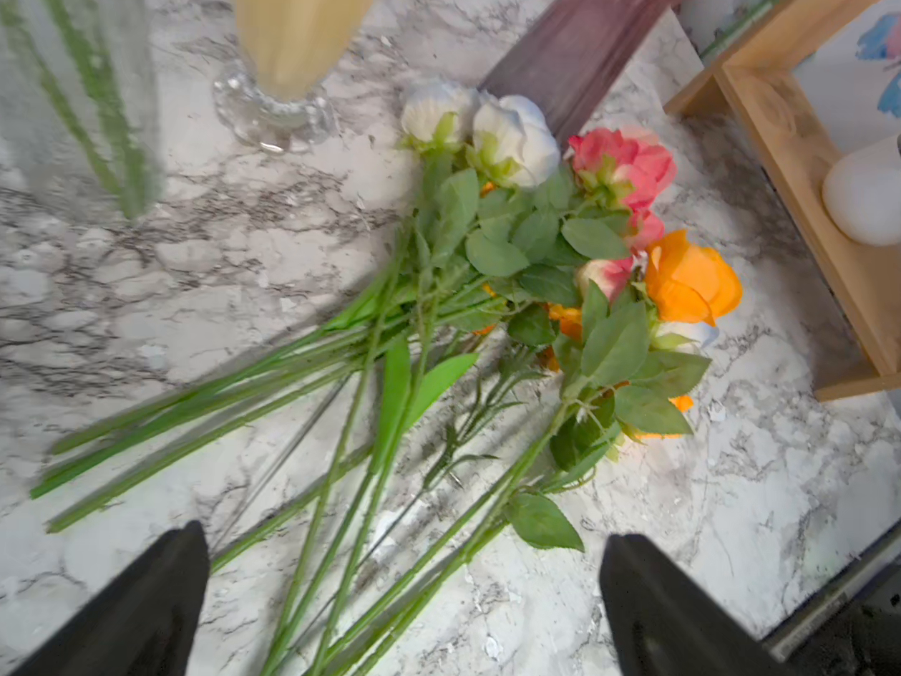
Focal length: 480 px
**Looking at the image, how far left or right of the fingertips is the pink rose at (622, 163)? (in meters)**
right by 0.178

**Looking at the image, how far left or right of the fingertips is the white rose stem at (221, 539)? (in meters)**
left by 0.104

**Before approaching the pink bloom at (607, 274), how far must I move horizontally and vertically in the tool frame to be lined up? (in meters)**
right by 0.156 / down by 0.073

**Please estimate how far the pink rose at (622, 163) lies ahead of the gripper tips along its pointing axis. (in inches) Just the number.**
12.8

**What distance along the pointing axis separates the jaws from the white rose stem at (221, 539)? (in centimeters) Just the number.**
12.1

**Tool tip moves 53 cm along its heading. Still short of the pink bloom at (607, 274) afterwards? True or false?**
False.

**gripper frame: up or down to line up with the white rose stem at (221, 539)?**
down

